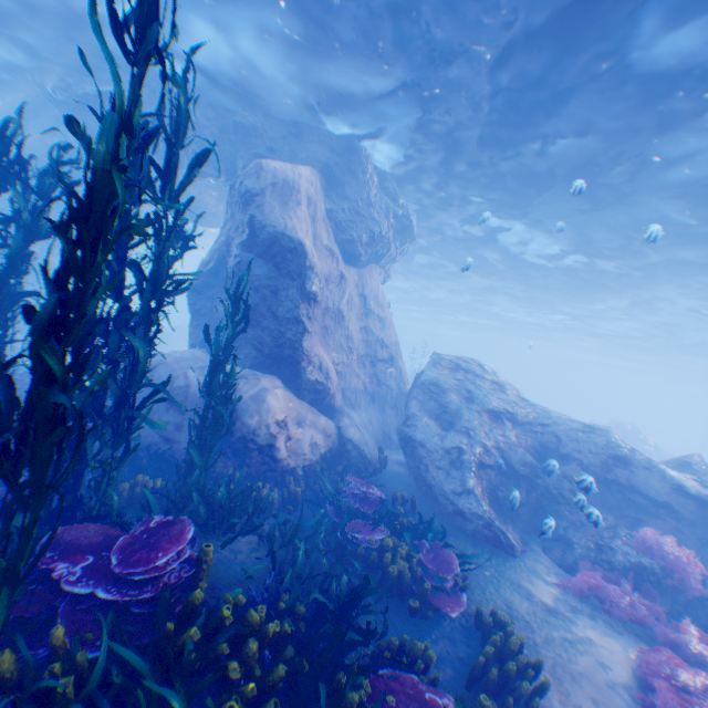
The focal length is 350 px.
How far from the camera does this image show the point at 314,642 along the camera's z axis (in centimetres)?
438

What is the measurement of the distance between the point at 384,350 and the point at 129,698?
12.9m

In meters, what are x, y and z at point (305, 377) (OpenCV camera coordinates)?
(-1.43, 0.70, 10.48)

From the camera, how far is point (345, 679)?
411cm

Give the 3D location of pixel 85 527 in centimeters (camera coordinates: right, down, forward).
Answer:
(-338, 218, 446)

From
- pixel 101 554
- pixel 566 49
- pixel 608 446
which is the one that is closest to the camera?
pixel 101 554

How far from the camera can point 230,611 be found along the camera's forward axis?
3.90 meters

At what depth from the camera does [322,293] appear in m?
12.2

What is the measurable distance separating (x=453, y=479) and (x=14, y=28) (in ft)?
70.0

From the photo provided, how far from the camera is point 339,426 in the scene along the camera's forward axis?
36.0ft

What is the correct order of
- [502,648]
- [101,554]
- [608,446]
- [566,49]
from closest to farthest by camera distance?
1. [101,554]
2. [502,648]
3. [566,49]
4. [608,446]

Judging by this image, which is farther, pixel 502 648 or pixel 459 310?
pixel 459 310

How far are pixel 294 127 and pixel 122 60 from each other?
254 inches

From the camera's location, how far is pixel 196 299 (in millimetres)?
13406

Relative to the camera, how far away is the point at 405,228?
1672cm

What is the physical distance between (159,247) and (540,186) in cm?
1440

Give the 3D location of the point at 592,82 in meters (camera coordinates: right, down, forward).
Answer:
(6.02, -6.86, 8.95)

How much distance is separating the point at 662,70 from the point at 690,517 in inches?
447

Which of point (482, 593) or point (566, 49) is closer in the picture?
point (482, 593)

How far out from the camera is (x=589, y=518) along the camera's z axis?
7676 mm

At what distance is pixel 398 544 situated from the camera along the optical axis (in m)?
6.75

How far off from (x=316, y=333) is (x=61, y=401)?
9.29 m

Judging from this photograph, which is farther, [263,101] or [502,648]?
[263,101]
